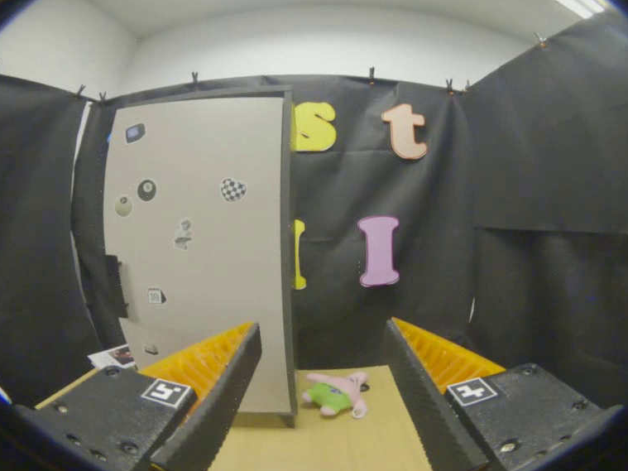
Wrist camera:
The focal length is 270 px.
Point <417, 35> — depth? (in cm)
about 96.7 cm

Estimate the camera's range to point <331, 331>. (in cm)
about 99.8 cm

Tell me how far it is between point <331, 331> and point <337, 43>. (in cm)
about 148.2 cm

